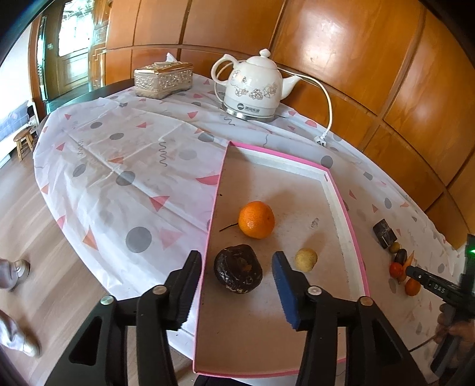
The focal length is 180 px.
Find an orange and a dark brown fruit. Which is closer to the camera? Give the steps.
Orange: pixel (256, 221), depth ≈ 17.8 cm
Dark brown fruit: pixel (238, 270), depth ≈ 14.7 cm
Depths: 14.7 < 17.8
Closer: dark brown fruit
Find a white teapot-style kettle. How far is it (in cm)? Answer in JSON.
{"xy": [256, 87], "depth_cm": 35.4}
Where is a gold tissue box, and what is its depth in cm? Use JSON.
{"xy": [160, 79], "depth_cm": 37.9}
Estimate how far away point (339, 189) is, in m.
0.319
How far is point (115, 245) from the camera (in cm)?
16.4
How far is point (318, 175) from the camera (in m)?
0.300
